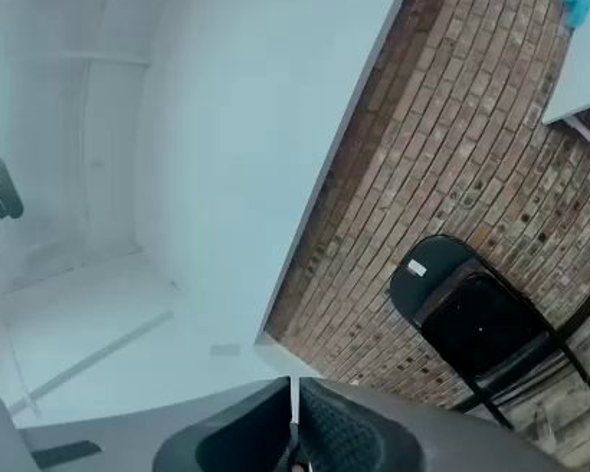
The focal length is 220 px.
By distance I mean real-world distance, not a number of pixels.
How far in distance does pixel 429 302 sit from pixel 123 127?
7.547 feet

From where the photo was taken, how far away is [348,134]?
908mm

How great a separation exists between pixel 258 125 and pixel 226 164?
27.4cm

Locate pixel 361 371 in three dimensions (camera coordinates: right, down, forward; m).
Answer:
(0.426, 0.838, 1.149)

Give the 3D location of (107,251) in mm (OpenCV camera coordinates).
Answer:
(-1827, 82, 1717)

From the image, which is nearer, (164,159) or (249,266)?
(249,266)

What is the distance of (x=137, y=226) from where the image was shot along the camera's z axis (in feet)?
6.225

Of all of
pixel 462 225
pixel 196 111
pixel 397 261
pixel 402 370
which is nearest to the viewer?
pixel 462 225

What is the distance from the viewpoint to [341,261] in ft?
3.497

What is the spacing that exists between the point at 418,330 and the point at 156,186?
1963 mm

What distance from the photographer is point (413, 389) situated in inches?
38.69

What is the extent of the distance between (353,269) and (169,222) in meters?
1.388

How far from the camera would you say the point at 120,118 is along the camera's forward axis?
1.319 m

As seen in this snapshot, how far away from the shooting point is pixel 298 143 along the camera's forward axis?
88.6cm

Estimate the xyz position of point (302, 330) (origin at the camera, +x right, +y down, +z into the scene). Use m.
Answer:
(0.053, 0.612, 1.316)

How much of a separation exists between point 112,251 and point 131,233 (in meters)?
0.255

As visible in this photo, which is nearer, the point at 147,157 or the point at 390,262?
the point at 390,262

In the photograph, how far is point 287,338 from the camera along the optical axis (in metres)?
1.417

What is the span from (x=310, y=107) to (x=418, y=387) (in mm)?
1543

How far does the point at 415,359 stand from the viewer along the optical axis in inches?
37.42

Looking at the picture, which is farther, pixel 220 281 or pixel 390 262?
pixel 220 281

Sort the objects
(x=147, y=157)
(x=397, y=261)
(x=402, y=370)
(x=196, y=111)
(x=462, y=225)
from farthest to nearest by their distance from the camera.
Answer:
(x=147, y=157)
(x=196, y=111)
(x=402, y=370)
(x=397, y=261)
(x=462, y=225)

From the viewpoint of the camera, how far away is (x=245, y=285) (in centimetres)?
126.7
